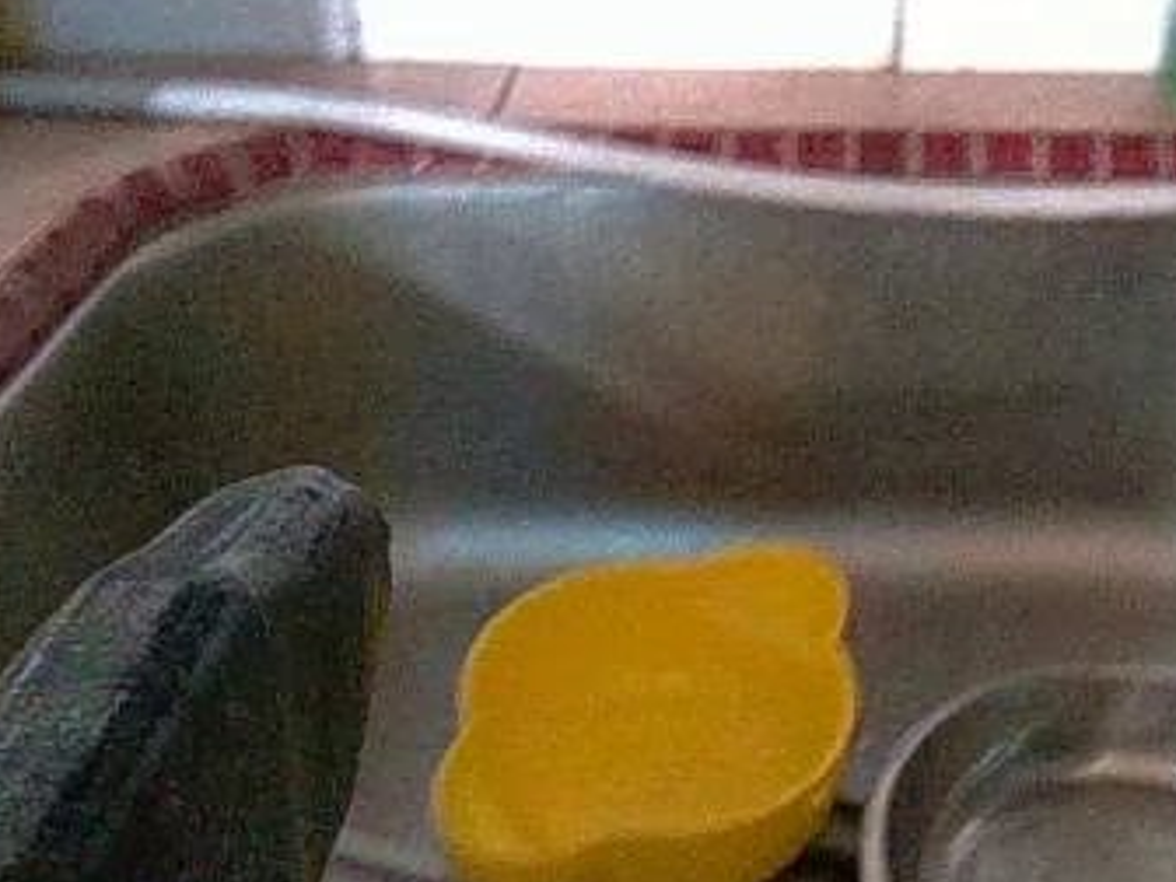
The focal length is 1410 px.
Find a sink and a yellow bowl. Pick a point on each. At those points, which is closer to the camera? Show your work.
Sink: at (729, 383), depth: about 43.9 cm
Yellow bowl: at (642, 715), depth: about 35.6 cm
Comparison: 35.6 < 43.9
Closer to the camera: yellow bowl
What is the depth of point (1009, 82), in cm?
46.3
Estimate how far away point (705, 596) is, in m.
0.387
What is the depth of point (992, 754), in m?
0.404
